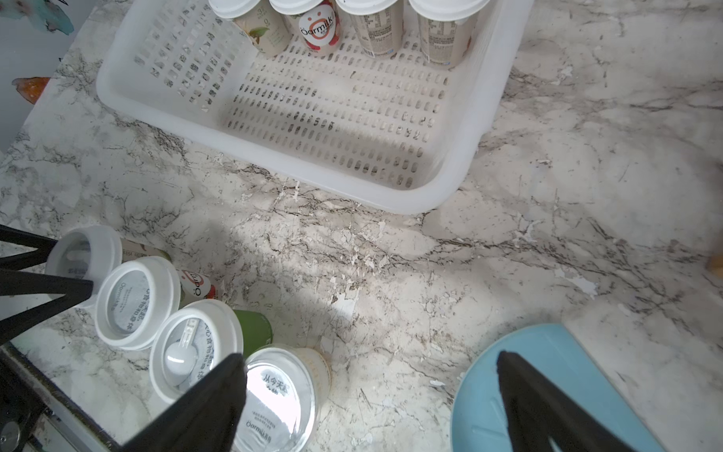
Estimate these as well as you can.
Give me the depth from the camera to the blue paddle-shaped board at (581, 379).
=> Its depth is about 7.9 inches.
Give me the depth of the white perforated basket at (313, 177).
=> Its depth is about 6.9 inches.
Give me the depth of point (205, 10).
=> Its depth is about 11.2 inches.
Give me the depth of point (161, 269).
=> Its depth is about 9.0 inches.
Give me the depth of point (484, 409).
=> Its depth is about 8.3 inches.
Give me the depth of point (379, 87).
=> Its depth is about 11.6 inches.
